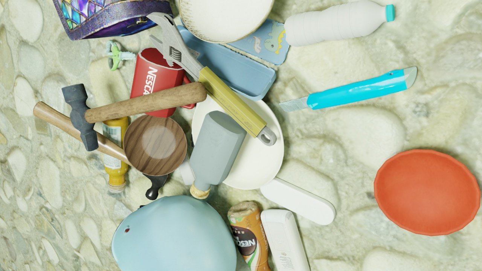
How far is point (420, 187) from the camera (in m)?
0.441
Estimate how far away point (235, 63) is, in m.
0.536
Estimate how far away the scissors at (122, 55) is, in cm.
66.0
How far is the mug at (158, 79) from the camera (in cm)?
62.3
